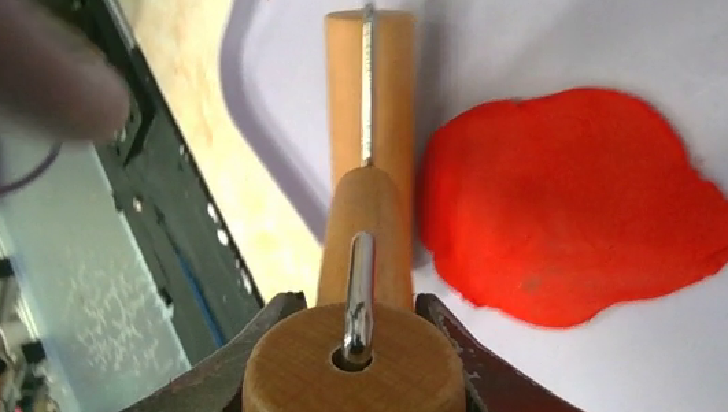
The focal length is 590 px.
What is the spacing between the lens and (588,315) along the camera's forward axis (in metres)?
0.193

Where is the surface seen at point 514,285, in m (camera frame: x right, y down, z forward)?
(0.054, 0.029, 0.211)

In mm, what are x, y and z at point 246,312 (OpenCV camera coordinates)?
(-72, 66, 364)

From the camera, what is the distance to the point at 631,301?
18.2 centimetres

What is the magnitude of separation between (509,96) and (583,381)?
10.1 centimetres

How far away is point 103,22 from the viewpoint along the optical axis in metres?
0.412

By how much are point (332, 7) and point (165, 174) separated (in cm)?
20.2

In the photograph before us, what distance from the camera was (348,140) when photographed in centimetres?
19.7

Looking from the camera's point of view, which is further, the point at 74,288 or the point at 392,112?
the point at 74,288

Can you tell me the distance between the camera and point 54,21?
413 millimetres

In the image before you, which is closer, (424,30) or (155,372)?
(424,30)

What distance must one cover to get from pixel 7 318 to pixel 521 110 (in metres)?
0.838

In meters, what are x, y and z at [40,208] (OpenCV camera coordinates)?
(-0.337, 0.003, 0.621)

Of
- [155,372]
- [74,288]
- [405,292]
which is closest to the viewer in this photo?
[405,292]

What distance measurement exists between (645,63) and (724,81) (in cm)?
2.1

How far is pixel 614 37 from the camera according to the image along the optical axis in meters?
0.171

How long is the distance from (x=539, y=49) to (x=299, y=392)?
14.7 centimetres

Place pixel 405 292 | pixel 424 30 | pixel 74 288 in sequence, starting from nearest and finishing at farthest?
pixel 405 292, pixel 424 30, pixel 74 288

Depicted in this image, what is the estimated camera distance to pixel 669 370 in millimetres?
179

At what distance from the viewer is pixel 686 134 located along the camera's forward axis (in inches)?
6.39

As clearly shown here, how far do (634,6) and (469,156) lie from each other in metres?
0.072

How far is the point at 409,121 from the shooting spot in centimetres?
20.3
